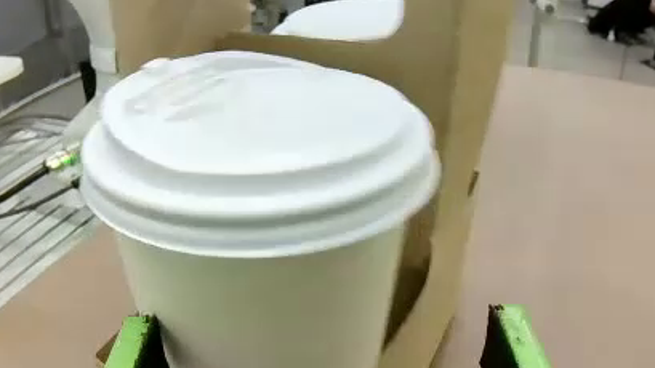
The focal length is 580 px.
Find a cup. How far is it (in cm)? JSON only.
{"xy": [257, 180], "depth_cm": 11.5}
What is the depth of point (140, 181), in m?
0.121
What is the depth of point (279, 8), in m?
2.346
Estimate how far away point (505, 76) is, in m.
0.684
